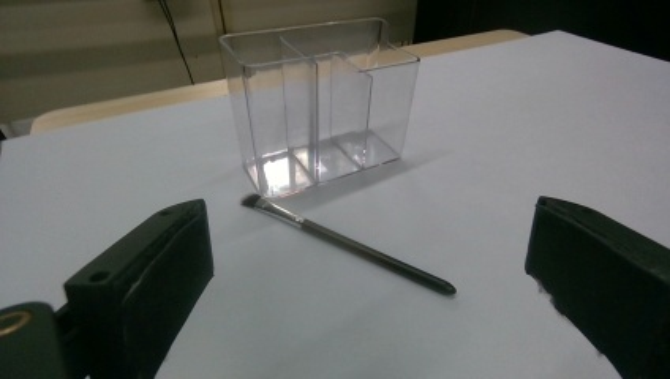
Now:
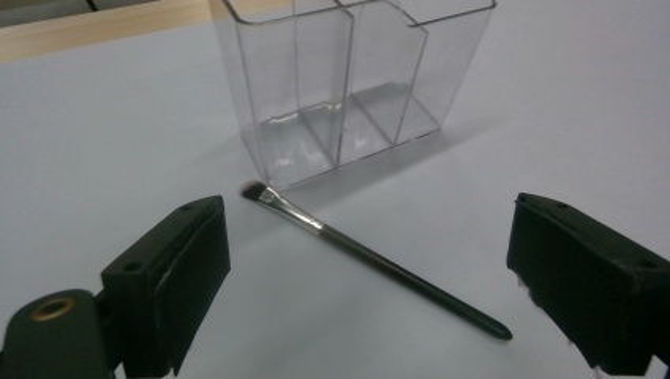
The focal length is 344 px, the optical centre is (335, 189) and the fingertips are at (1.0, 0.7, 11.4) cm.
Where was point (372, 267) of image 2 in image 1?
[348, 251]
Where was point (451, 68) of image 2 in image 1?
[397, 107]
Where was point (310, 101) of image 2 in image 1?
[294, 134]
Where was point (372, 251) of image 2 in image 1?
[347, 238]
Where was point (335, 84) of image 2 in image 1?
[311, 119]
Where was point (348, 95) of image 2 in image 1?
[321, 128]
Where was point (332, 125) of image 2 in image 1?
[311, 152]
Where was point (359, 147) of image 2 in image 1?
[334, 170]
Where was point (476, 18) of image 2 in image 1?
[407, 68]
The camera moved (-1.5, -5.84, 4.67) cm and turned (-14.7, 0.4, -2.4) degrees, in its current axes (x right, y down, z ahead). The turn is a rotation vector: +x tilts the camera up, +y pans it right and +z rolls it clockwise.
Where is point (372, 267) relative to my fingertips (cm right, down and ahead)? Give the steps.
Match in image 1: (348, 251)
Lens distortion: small
Corrected for the turn = (348, 251) rotated by (14.7, -0.4, 2.4) degrees = (345, 162)
Parallax in y = 162 - 267 = -105 px
Pixels from centre = 162 - 189 = -27 px
Depth = (focal length · move down - pixels from centre · move ahead) / parallax = (344 · (-5.84) - (-27) · 4.67) / (-105) = (-2008.96 - (-126.09)) / (-105) = -1882.87 / (-105) = 17.9 cm
Right of the camera = (x - centre x) · depth / focal length = (372 - 335) · 17.9 / 344 = 1.9 cm
Down from the camera = (y - centre y) · depth / focal length = (267 - 189) · 17.9 / 344 = 4.1 cm
From the fingertips = (right, down, depth) - fingertips = (1.9, 4.1, 17.9) - (1.0, 0.7, 11.4) = (0.9, 3.4, 6.5) cm
If I closed now, would that point be between the fingertips? no
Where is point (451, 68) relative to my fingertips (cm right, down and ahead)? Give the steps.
Match in image 1: (397, 107)
Lens distortion: small
Corrected for the turn = (397, 107) rotated by (14.7, -0.4, 2.4) degrees = (406, 9)
Parallax in y = 9 - 68 = -59 px
Pixels from centre = 9 - 189 = -180 px
Depth = (focal length · move down - pixels from centre · move ahead) / parallax = (344 · (-5.84) - (-180) · 4.67) / (-59) = (-2008.96 - (-840.6)) / (-59) = -1168.36 / (-59) = 19.8 cm
Right of the camera = (x - centre x) · depth / focal length = (451 - 335) · 19.8 / 344 = 6.7 cm
Down from the camera = (y - centre y) · depth / focal length = (68 - 189) · 19.8 / 344 = -7.0 cm
From the fingertips = (right, down, depth) - fingertips = (6.7, -7.0, 19.8) - (1.0, 0.7, 11.4) = (5.7, -7.7, 8.4) cm
If I closed now, would that point be between the fingertips? no
